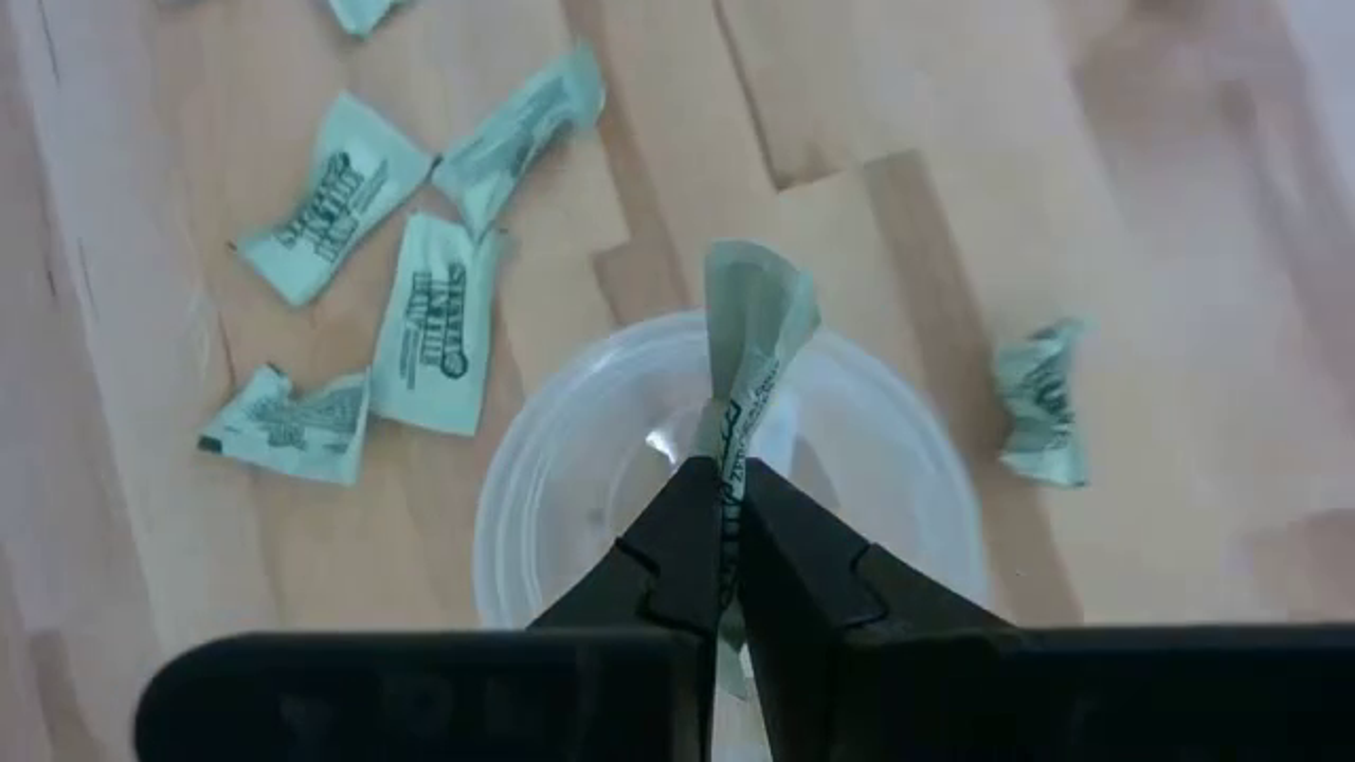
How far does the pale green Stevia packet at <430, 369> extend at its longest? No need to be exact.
~6 centimetres
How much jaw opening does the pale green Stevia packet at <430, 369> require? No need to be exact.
~3 centimetres
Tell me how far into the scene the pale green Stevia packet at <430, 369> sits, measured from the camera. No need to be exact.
~20 centimetres
